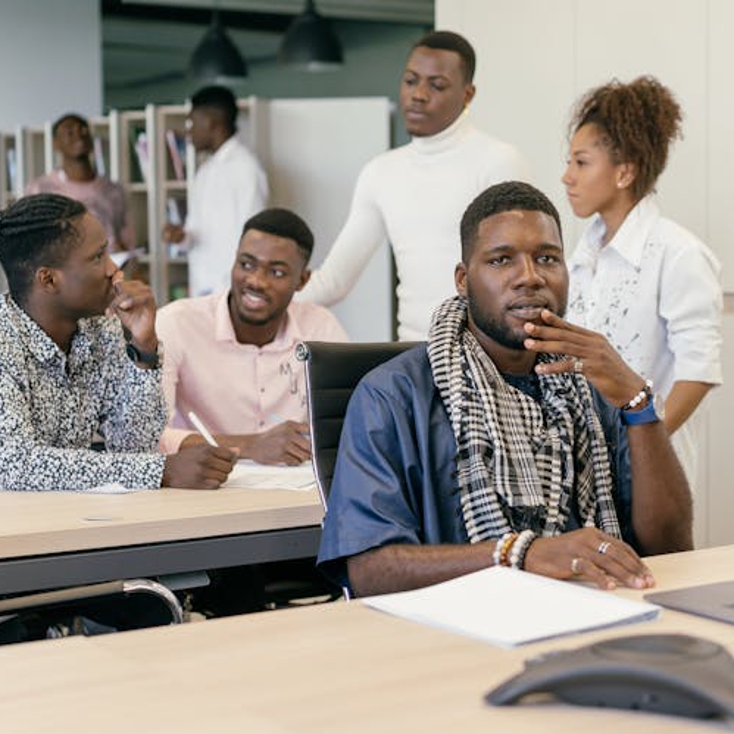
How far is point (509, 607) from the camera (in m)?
1.92
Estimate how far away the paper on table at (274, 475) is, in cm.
335.5
